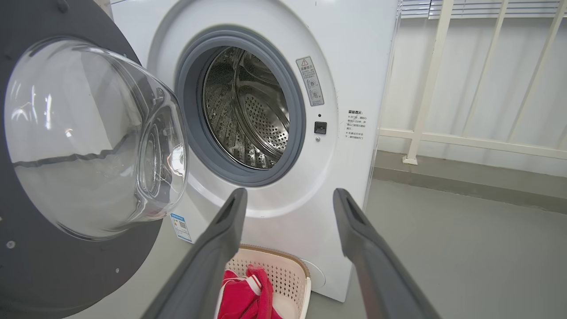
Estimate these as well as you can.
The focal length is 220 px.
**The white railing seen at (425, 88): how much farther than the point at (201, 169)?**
My estimate is 443 mm.

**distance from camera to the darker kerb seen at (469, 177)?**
Maybe 1028 mm.

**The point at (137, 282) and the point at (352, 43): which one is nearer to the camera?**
The point at (352, 43), by the look of it.

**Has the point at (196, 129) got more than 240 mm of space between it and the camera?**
Yes

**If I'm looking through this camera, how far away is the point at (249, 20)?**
Maybe 366 mm.

